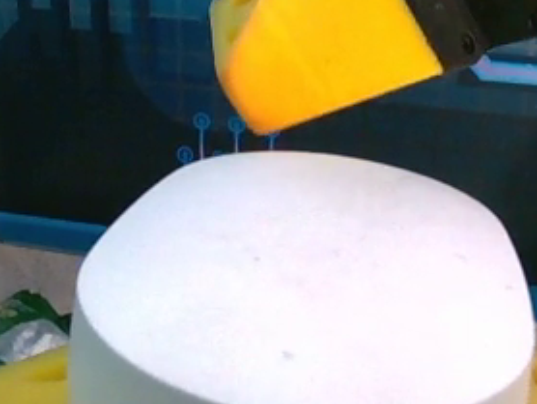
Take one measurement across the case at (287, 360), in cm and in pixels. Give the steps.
Real span: about 3.5 cm
Opposite edges: (70, 360), (534, 360)
Span in the image = 534 - 70 = 464 px
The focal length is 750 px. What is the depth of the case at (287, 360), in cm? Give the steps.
Distance = focal length * real span / span in the image = 750 * 3.5 / 464 = 5.7 cm
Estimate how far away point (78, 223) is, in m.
0.84
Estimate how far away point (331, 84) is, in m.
0.16
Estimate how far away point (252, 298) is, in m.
0.06
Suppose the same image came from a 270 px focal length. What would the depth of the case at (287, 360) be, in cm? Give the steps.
Distance = focal length * real span / span in the image = 270 * 3.5 / 464 = 2.0 cm
